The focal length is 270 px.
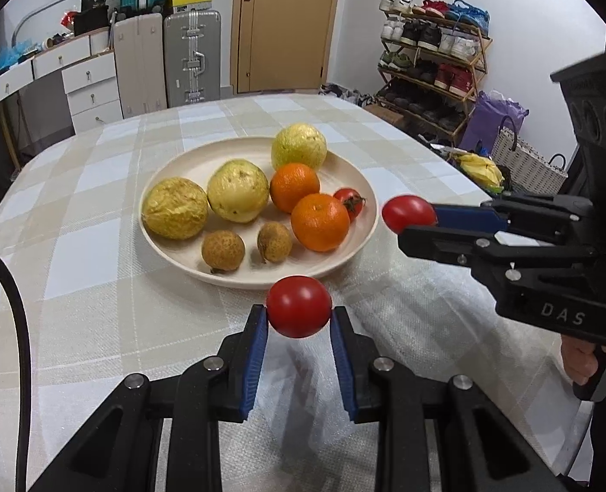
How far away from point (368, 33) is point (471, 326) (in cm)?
286.9

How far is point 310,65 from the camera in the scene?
249.8 centimetres

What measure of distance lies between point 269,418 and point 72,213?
31.8 centimetres

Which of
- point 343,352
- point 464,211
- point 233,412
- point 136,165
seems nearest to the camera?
point 233,412

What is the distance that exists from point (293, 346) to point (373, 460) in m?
0.095

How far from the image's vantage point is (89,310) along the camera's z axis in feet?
0.531

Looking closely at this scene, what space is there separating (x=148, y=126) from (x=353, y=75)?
2.728 m

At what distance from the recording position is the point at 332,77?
2.753m

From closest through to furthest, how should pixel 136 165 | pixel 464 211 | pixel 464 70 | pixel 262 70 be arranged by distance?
1. pixel 464 211
2. pixel 136 165
3. pixel 464 70
4. pixel 262 70

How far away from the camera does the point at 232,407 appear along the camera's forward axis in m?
0.064

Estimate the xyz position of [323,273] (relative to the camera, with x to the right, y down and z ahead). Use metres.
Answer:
(0.014, 0.019, 0.183)

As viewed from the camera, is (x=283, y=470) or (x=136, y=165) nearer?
(x=283, y=470)

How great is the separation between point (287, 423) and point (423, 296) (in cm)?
14.9

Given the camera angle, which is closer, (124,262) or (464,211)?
(464,211)

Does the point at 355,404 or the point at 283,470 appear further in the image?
the point at 283,470

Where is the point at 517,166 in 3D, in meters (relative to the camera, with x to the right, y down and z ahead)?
(0.915, -0.335, 0.823)

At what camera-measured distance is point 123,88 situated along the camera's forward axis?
1324 mm

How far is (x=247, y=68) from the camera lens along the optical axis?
2.206 metres

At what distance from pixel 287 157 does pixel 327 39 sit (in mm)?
3032

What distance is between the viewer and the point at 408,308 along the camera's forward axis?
200 millimetres

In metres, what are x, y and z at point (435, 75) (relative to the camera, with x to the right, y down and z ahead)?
(0.902, -1.148, 1.365)

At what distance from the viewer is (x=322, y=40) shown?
7.589ft

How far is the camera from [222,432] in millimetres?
124
